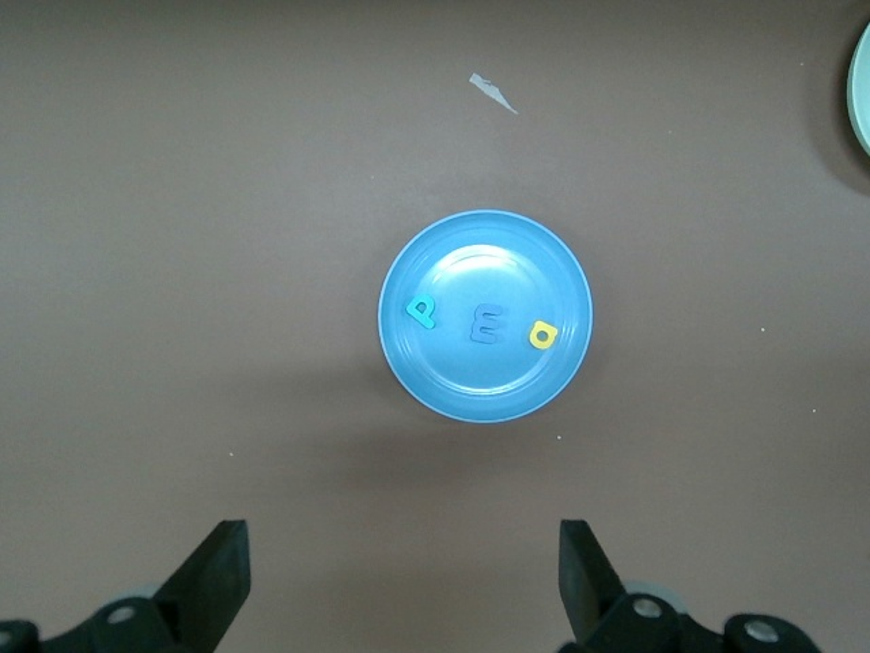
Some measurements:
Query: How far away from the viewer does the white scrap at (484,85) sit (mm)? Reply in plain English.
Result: Seen from the camera, the white scrap at (484,85) lies at a depth of 487 millimeters.
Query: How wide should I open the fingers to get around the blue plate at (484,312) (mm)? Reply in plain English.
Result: Measured across, the blue plate at (484,312) comes to 197 millimeters.
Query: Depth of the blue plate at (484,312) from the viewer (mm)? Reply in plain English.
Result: From the viewpoint of this photo, the blue plate at (484,312) is 503 millimeters away.
